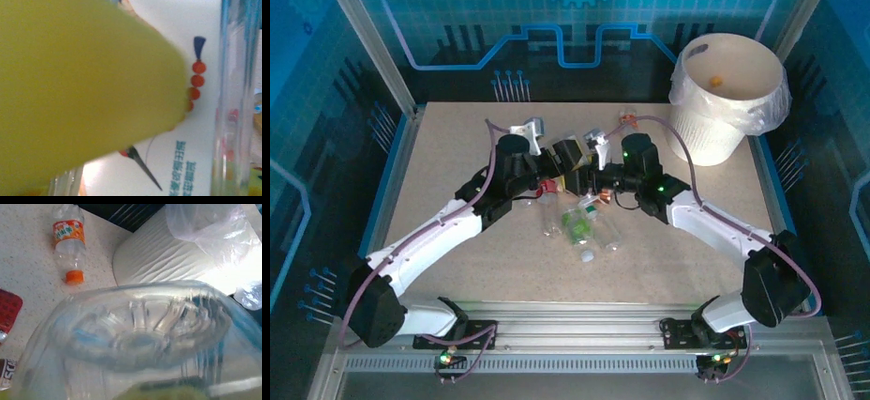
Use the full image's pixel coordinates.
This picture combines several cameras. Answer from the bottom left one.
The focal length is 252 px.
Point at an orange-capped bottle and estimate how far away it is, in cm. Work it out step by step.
Pixel: (70, 242)
Edge pixels: (54, 244), (85, 242)
Size in pixels = √((85 − 54)² + (244 − 242)²) = 31 px
Real size ≈ 5.3 cm
Distance = focal length × real size ÷ size in pixels = 252 × 5.3 ÷ 31 = 43.1 cm
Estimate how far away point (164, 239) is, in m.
0.476
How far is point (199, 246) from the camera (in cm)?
43.0
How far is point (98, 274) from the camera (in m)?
0.532
